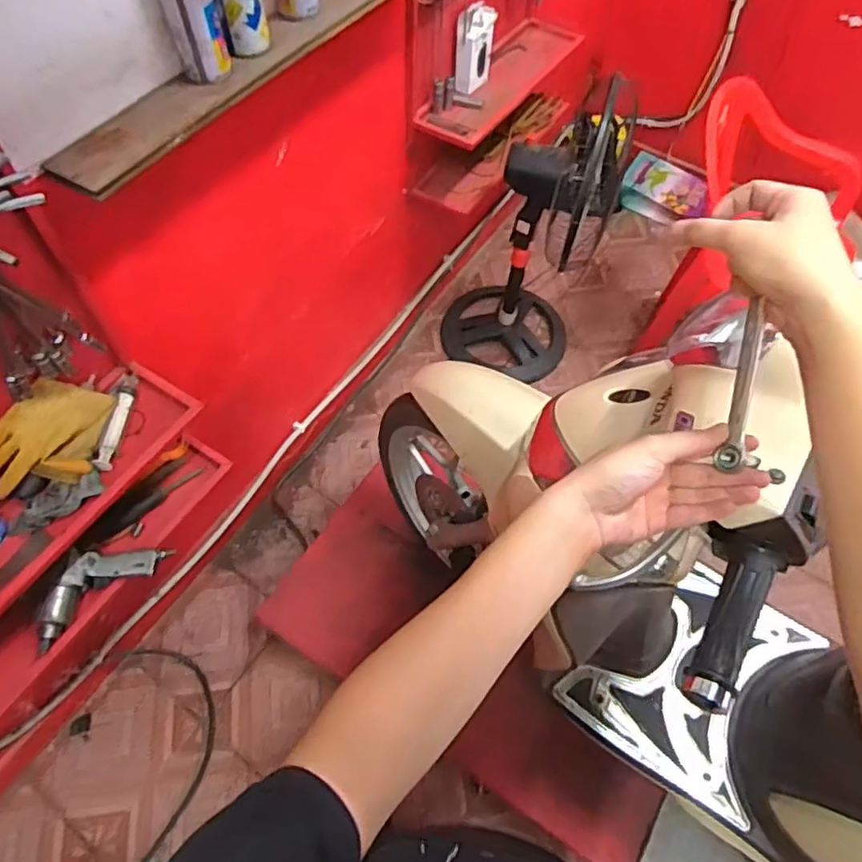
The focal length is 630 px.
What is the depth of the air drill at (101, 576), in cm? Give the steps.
Edges: (38, 653), (173, 553)
Real span ≈ 26.7 cm
Span in pixels = √((173 − 38)² + (653 − 553)²) = 168 px
Distance = focal length × real span / span in pixels = 630 × 26.7 / 168 = 100.1 cm
